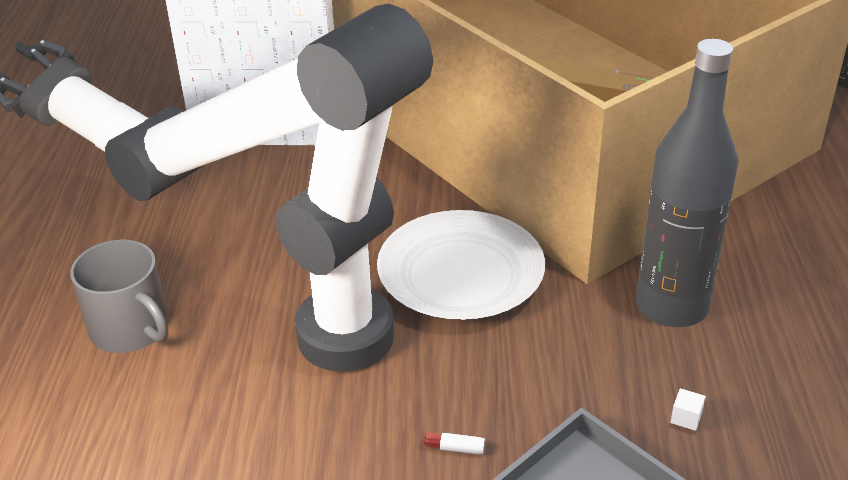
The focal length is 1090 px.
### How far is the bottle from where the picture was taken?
100.8 cm or so.

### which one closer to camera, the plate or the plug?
The plug, I think.

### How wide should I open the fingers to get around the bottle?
7.3 cm

